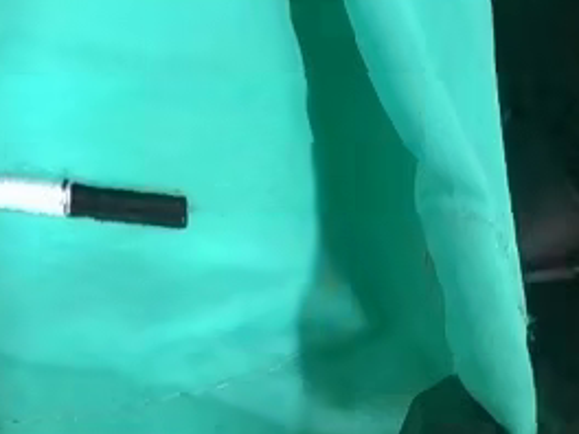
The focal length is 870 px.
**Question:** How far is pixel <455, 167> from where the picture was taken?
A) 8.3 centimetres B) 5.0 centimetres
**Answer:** A)

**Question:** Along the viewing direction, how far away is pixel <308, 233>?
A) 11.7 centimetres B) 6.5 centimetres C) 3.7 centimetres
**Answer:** A)

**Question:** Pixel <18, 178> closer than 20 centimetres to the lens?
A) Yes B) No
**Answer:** A)

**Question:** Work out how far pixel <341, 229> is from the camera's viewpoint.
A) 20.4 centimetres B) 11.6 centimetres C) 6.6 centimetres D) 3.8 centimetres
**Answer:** B)

